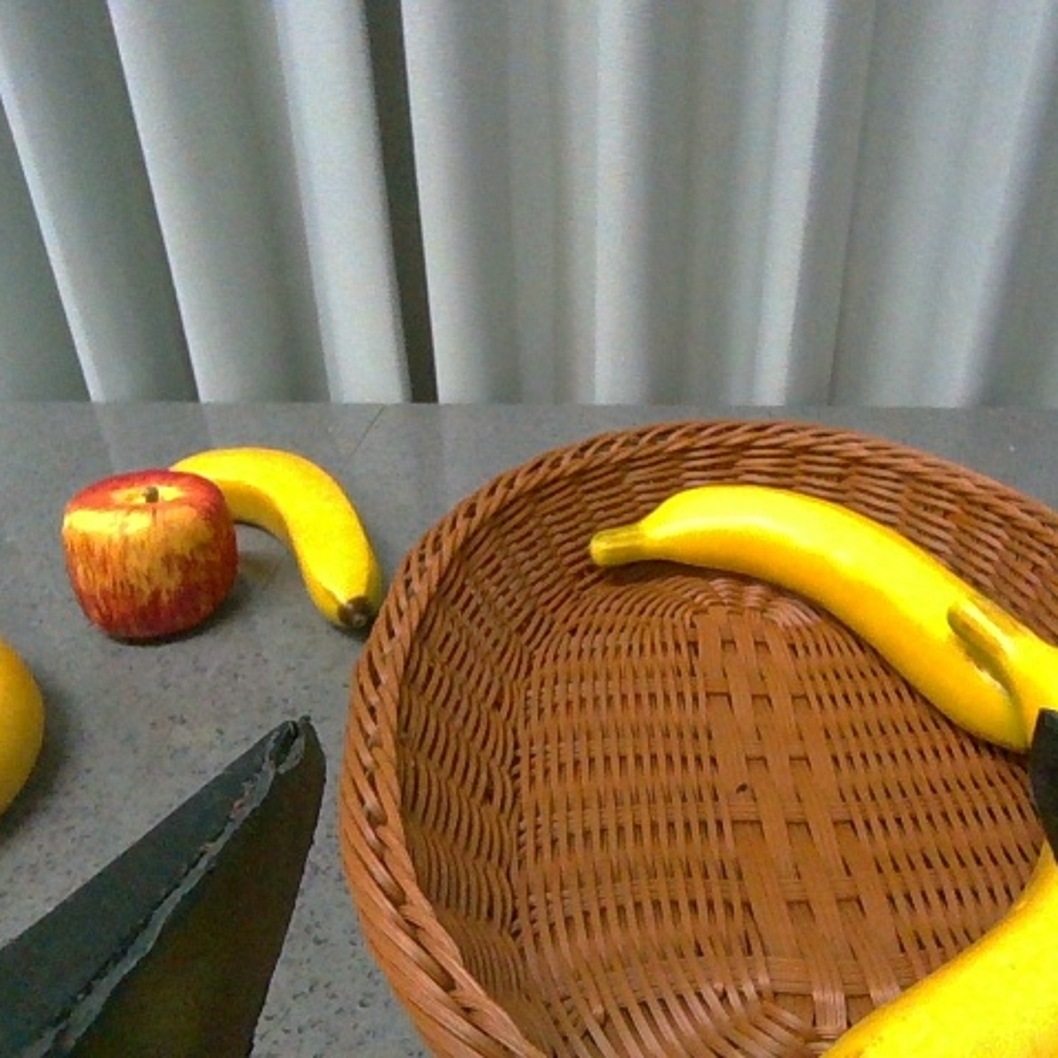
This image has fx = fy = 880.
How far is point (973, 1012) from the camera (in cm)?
18.0
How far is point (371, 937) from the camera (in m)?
0.18
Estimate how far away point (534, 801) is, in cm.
28.3
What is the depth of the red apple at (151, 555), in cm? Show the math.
Real span: about 7.0 cm
Endpoints: (137, 473), (166, 633)
Apparent span = sqrt((166 - 137)^2 + (633 - 473)^2) = 163 px
Depth = focal length * real span / apparent span = 880 * 7.0 / 163 = 37.8 cm
